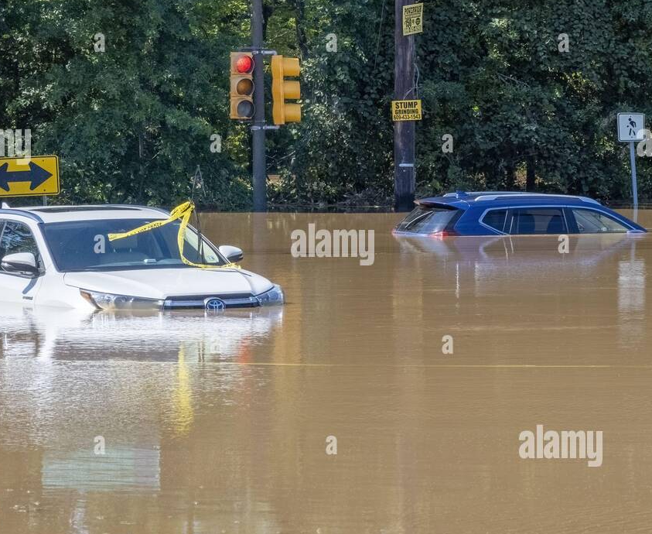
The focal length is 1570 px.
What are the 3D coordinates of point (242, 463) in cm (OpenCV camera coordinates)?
(-44, 105, 835)

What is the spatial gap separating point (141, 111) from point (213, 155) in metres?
2.67

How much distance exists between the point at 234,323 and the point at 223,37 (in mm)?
24330

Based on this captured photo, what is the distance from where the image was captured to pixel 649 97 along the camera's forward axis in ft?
129

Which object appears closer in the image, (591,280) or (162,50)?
(591,280)

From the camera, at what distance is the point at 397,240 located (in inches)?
949

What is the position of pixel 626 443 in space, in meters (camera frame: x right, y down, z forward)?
(1.70, 1.00, 8.88)

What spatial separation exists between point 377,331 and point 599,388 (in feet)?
11.8

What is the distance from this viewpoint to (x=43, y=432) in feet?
30.3

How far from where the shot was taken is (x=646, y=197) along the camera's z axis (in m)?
39.6

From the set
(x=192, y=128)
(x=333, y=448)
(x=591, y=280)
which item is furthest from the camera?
(x=192, y=128)

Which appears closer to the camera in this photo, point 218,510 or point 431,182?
point 218,510

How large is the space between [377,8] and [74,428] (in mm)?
28956

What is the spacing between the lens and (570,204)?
23.1 meters

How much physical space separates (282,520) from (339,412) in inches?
112

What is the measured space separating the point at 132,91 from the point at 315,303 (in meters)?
19.5

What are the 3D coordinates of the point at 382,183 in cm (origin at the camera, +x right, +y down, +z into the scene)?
(139, -206, 3870)

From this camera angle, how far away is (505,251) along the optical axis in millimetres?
21602

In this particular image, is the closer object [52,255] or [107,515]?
[107,515]

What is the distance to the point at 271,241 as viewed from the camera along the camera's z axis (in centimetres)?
2512

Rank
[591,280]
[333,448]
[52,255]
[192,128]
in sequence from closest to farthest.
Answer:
1. [333,448]
2. [52,255]
3. [591,280]
4. [192,128]

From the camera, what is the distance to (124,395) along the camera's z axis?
411 inches

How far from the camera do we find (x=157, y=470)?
8174 mm
